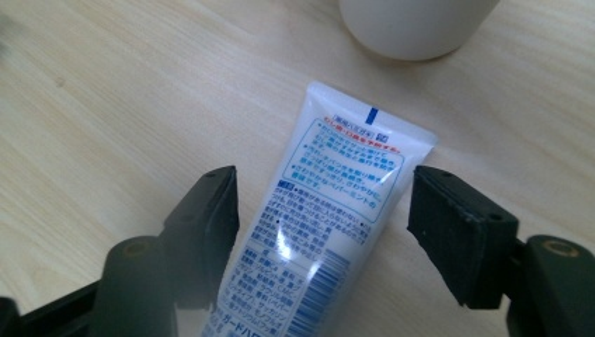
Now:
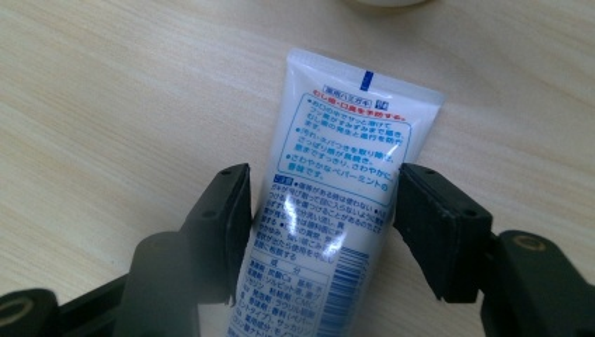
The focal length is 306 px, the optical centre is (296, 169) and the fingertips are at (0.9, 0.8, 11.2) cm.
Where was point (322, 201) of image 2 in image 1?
[315, 207]
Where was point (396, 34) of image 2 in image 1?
[403, 82]
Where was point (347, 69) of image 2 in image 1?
[356, 104]
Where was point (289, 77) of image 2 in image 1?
[306, 104]
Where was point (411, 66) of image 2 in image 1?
[413, 110]
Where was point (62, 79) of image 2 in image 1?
[118, 79]
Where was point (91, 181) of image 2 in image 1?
[122, 166]
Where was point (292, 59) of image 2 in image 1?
[311, 90]
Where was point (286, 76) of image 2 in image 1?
[304, 103]
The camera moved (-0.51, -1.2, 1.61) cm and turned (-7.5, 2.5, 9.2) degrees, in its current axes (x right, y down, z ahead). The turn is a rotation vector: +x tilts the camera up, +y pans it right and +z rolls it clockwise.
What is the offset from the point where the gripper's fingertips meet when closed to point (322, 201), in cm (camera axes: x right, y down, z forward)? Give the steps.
In image 1: (315, 207)
Lens distortion: small
Without the rotation = (315, 207) rotated by (7.5, -2.5, -9.2) degrees = (304, 164)
Disparity in y = 164 − 201 = -37 px
Pixels from centre = 164 − 169 = -5 px
Depth = (focal length × move down − pixels from centre × move ahead) ÷ disparity = (306 × (-1.2) − (-5) × 1.61) ÷ (-37) = (-367.2 − (-8.05)) ÷ (-37) = -359.15 ÷ (-37) = 9.7 cm
Right of the camera = (x − centre x) × depth ÷ focal length = (322 − 296) × 9.7 ÷ 306 = 0.8 cm
Down from the camera = (y − centre y) × depth ÷ focal length = (201 − 169) × 9.7 ÷ 306 = 1.0 cm
Offset = (right, down, depth) − fingertips = (0.8, 1.0, 9.7) − (0.9, 0.8, 11.2) = (-0.1, 0.2, -1.5) cm
Is that point where the fingertips would close? yes
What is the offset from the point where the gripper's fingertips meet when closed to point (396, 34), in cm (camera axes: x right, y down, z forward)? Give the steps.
In image 1: (403, 82)
Lens distortion: small
Without the rotation = (403, 82) rotated by (7.5, -2.5, -9.2) degrees = (374, 23)
Disparity in x = 374 − 396 = -22 px
Pixels from centre = 374 − 296 = 78 px
Depth = (focal length × move right − pixels from centre × move ahead) ÷ disparity = (306 × (-0.51) − 78 × 1.61) ÷ (-22) = (-156.06 − 125.58) ÷ (-22) = -281.64 ÷ (-22) = 12.8 cm
Right of the camera = (x − centre x) × depth ÷ focal length = (396 − 296) × 12.8 ÷ 306 = 4.2 cm
Down from the camera = (y − centre y) × depth ÷ focal length = (34 − 169) × 12.8 ÷ 306 = -5.6 cm
Offset = (right, down, depth) − fingertips = (4.2, -5.6, 12.8) − (0.9, 0.8, 11.2) = (3.3, -6.4, 1.6) cm
Is that point where the fingertips would close? no
